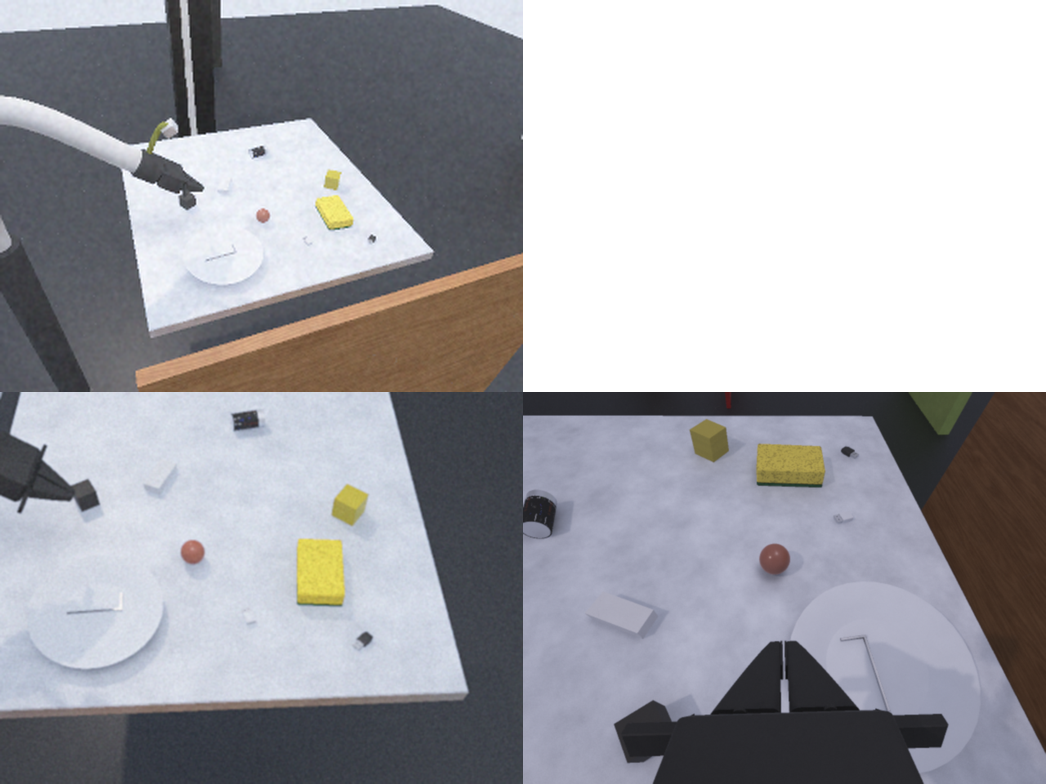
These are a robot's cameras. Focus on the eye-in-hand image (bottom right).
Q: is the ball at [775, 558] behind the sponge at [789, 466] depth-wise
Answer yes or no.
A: no
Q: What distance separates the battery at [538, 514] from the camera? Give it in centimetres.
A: That's 35.8 centimetres.
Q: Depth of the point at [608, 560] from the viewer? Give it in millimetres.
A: It's 361 millimetres away.
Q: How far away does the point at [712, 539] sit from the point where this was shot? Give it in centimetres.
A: 39.0 centimetres, roughly.
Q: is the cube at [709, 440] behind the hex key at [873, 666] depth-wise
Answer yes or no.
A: yes
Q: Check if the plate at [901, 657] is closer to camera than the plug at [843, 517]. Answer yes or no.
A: yes
